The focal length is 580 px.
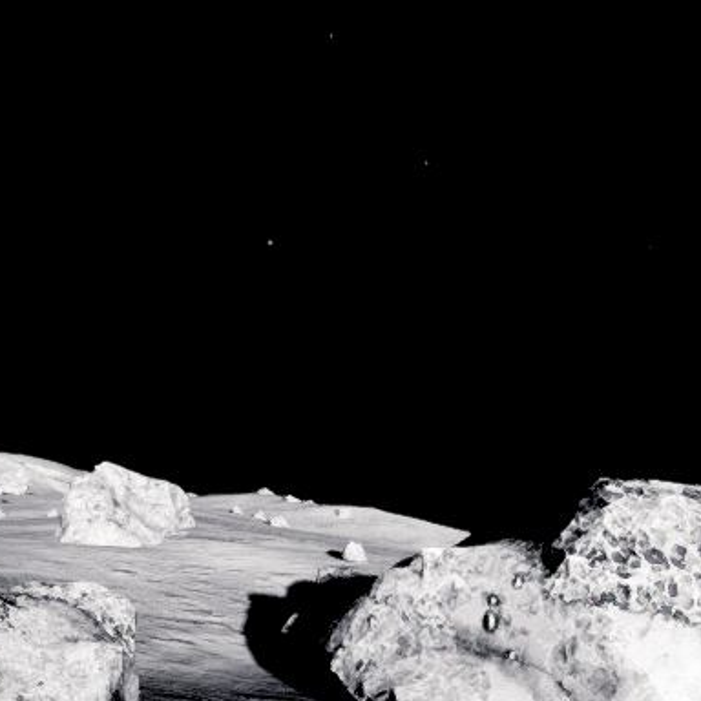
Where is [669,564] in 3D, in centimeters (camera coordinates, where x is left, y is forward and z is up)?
(-766, 1329, -527)

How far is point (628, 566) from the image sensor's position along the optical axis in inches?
531

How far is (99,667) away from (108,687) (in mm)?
359

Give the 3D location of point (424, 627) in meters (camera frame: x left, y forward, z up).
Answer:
(-2.16, 15.88, -8.19)

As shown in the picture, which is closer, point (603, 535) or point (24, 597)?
point (24, 597)

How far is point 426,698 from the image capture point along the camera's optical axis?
1359 centimetres

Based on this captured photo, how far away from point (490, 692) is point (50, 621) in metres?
10.3

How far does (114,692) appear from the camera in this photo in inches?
354

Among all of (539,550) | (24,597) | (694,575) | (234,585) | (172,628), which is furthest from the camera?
(234,585)

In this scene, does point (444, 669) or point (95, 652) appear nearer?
point (95, 652)

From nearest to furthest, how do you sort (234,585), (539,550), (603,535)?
(603,535)
(539,550)
(234,585)

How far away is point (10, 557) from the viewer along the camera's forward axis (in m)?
38.0

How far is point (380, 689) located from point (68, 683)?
9094mm

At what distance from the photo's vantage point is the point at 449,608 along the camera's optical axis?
1580 centimetres

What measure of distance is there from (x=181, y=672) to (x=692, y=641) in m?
17.7

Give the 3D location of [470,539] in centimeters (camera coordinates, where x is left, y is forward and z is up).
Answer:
(-473, 2208, -768)

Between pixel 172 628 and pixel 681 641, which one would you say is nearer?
pixel 681 641

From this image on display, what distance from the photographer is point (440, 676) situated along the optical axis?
1424 centimetres

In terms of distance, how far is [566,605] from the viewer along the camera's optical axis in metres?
13.7

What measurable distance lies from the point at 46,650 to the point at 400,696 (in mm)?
9045

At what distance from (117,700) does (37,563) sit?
33851 mm

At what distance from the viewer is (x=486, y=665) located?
14.2 meters

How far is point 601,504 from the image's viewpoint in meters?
14.8
